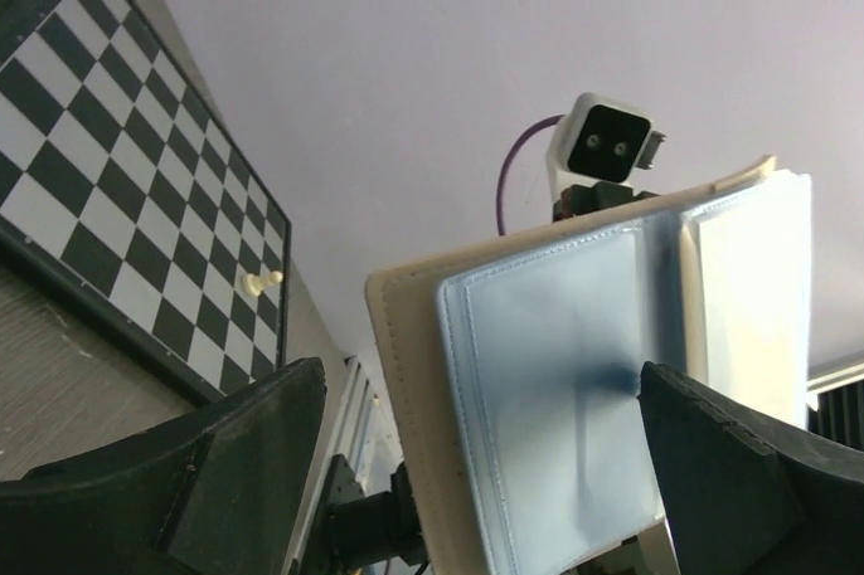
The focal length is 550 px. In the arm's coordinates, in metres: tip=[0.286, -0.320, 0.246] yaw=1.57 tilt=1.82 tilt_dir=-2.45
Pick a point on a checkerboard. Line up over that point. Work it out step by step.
Checkerboard: at (110, 188)
Where the gripper would land: left of the image
Gap right in the image: about -0.151 m, ignoring height (the point only appears right of the landing spot because of the viewpoint)
Gap up in the image: about 0.220 m
Image right, in the arm's axes = (cos(yaw), sin(yaw)) = (cos(1.57), sin(1.57)) = (0.001, 1.000)
Image up, in the arm's axes = (-sin(yaw), cos(yaw)) = (-1.000, 0.001)
Move = gap right * image right + gap up * image up = -0.151 * (0.001, 1.000) + 0.220 * (-1.000, 0.001) = (-0.220, -0.151) m
New position = tip + move = (0.286, -0.320) + (-0.220, -0.151) = (0.066, -0.471) m
Length of the move = sqrt((-0.220)^2 + (-0.151)^2) = 0.267 m
Lined up before the move (within 0.02 m)? 0.267 >= 0.02, so no
